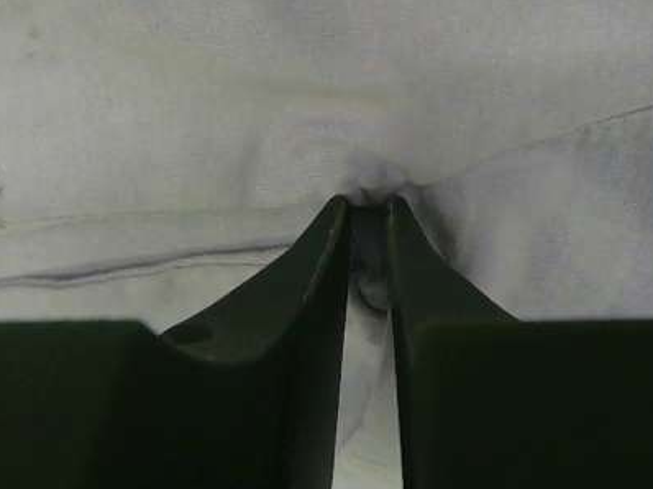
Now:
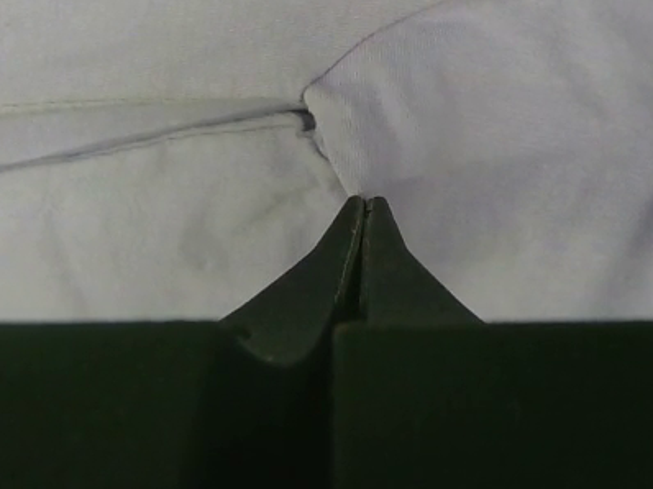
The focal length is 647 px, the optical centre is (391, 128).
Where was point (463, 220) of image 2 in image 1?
hidden
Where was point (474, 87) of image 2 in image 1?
[555, 243]
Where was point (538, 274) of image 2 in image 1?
hidden
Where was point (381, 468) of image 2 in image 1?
on the gripper
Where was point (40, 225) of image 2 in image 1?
hidden
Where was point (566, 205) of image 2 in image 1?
hidden
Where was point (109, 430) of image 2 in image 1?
on the gripper
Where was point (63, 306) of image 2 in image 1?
hidden
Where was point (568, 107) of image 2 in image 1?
out of view
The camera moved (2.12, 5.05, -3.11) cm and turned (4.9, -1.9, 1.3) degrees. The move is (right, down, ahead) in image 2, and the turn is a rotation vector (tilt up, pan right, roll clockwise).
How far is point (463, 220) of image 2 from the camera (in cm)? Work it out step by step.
Same point in image 1: hidden, so can't triangulate
Depth ≈ 19.0 cm
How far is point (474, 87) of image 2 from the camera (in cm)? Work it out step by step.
Same point in image 1: (555, 243)
Lens distortion: small
Without the rotation = (555, 243) rotated by (-4.9, 1.9, -1.3) degrees = (585, 298)
Disparity in y = 298 − 87 = 211 px
Pixels from centre = 298 − 128 = 170 px
Depth = (focal length × move down − pixels from centre × move ahead) ÷ disparity = (647 × 5.05 − 170 × (-3.11)) ÷ 211 = (3267.35 − (-528.7)) ÷ 211 = 3796.05 ÷ 211 = 18.0 cm
